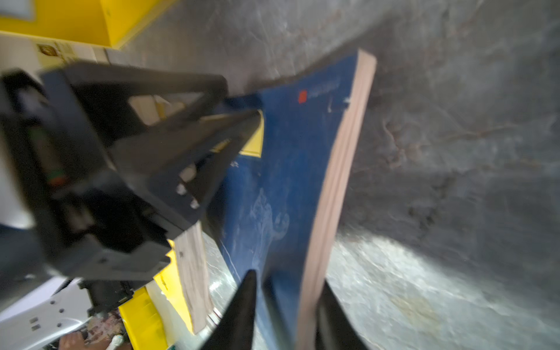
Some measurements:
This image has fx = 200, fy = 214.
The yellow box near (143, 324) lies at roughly 26.6 inches from the camera.
